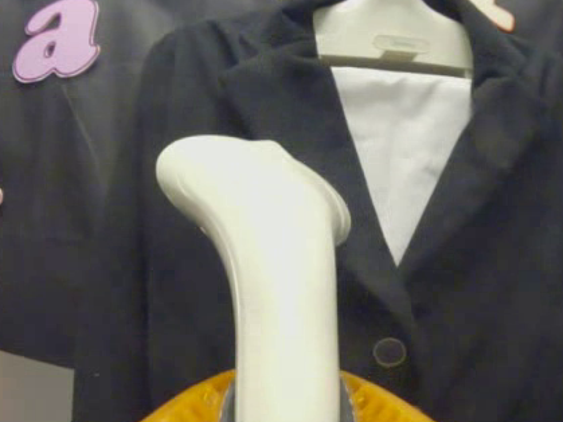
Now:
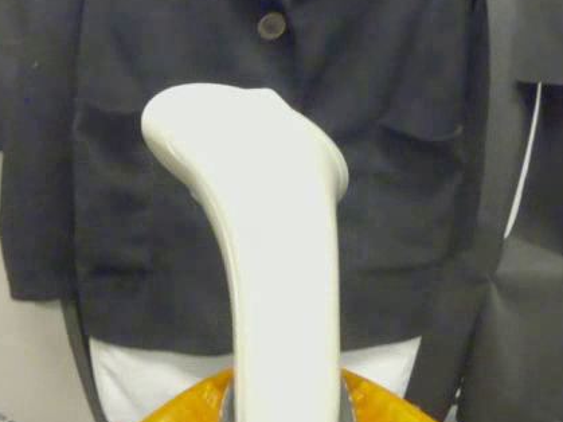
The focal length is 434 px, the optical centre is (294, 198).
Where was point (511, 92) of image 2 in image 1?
out of view
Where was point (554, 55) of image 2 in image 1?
out of view
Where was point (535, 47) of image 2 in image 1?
out of view
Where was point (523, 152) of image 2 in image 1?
out of view
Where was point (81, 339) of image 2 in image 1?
out of view
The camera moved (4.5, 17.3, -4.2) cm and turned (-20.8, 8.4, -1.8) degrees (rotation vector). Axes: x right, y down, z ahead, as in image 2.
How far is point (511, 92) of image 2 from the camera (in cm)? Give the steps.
In image 1: out of view, so can't triangulate
Depth by eye ≈ 86.9 cm
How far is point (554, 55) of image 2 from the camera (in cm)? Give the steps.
In image 1: out of view, so can't triangulate
Depth by eye ≈ 70.2 cm
